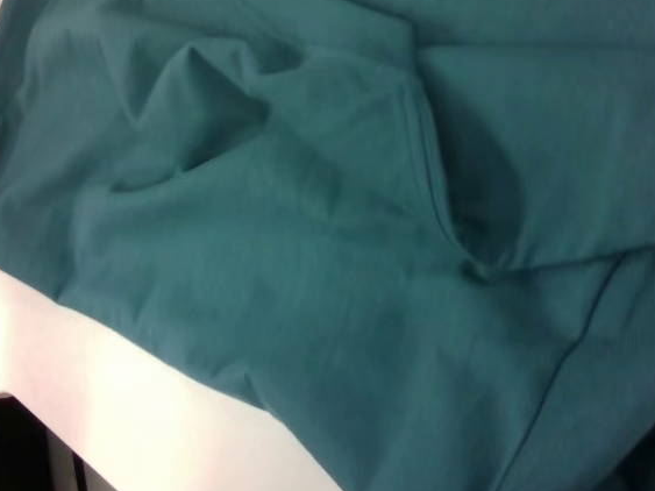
**Question:** what depth is point (151, 164) at
Use cm. Just the number.
**Answer:** 38.8

**Question:** Which is nearer to us in this shot, point (191, 311) or point (368, 362)?
**Answer:** point (368, 362)

**Question:** What's the depth to point (255, 7)? Use cm. Just the number.
**Answer:** 35.1

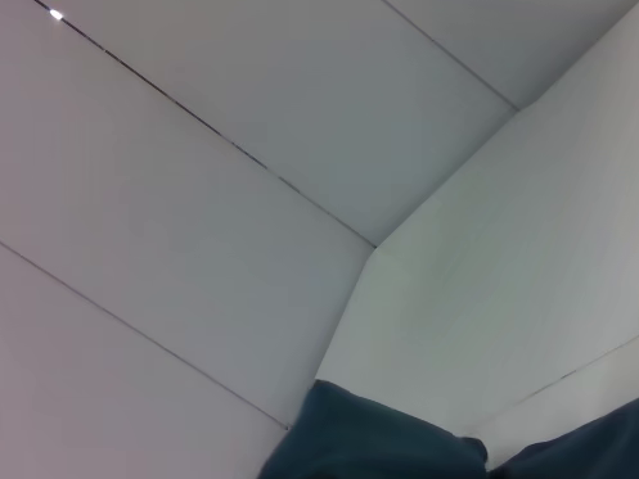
**Question:** what depth is point (223, 411) at
Use cm. Just the number.
**Answer:** 110.2

**Question:** Which is nearer to us in this shot, point (378, 218) or point (516, 403)?
**Answer:** point (516, 403)

**Question:** What's the depth to point (151, 329)? Use cm. Just the number.
**Answer:** 111.5

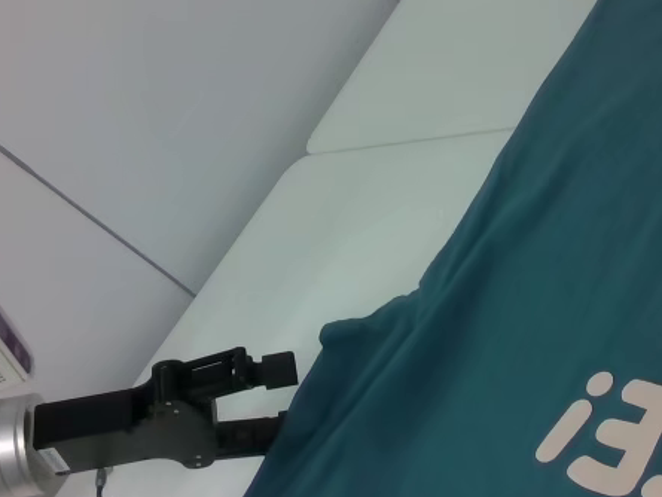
**Question:** what depth is point (598, 462) at
Use cm. Just the number.
**Answer:** 38.2

**Question:** Which is nearer to us in this shot, point (67, 52) or point (472, 122)?
**Answer:** point (472, 122)

**Question:** What's the depth to point (360, 204)? Use cm. Just the number.
**Answer:** 71.8

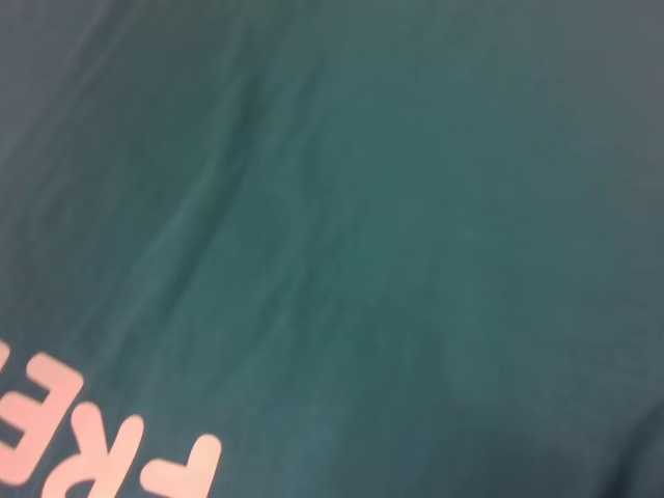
**Question:** what depth is point (125, 322) at
Use cm. Just the number.
**Answer:** 29.6

**Question:** Which is nearer to us in this shot, point (168, 27) or point (143, 423)?
**Answer:** point (143, 423)

**Question:** What's the depth to point (282, 292)? Use cm. Just the number.
**Answer:** 29.5

